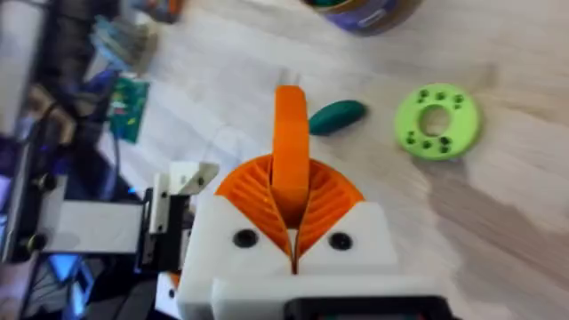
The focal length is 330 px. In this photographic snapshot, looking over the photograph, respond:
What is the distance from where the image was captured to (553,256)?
0.306 meters

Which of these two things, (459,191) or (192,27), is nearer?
(459,191)

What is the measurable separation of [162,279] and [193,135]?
13.48 inches

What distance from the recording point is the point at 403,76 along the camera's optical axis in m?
0.418

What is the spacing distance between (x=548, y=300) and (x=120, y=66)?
2.858 ft

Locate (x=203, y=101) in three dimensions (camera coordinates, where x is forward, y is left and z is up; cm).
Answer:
(65.9, 17.3, 10.8)

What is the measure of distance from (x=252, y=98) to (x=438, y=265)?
15.20 inches

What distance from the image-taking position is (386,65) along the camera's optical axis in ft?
1.426

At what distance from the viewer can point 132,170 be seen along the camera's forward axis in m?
0.796

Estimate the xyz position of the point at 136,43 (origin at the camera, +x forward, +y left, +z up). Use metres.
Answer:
(0.778, 0.364, 0.268)

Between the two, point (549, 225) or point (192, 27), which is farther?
point (192, 27)

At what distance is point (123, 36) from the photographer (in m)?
0.748

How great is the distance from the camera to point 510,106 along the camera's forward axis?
34.4 centimetres

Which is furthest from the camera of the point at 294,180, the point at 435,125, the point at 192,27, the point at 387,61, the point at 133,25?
the point at 133,25

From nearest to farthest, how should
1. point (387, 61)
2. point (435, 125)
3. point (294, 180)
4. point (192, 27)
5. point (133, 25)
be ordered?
1. point (294, 180)
2. point (435, 125)
3. point (387, 61)
4. point (192, 27)
5. point (133, 25)

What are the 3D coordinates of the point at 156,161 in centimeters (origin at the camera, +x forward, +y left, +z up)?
(73.8, 29.8, -1.5)

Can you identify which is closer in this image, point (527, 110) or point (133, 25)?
point (527, 110)

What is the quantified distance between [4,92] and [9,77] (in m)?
0.082

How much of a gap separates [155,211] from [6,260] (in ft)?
0.464

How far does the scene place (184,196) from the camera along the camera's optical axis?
0.403m

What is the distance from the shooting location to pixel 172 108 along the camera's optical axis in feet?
2.373

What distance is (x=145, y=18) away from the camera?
843 mm

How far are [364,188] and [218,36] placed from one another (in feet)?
1.429
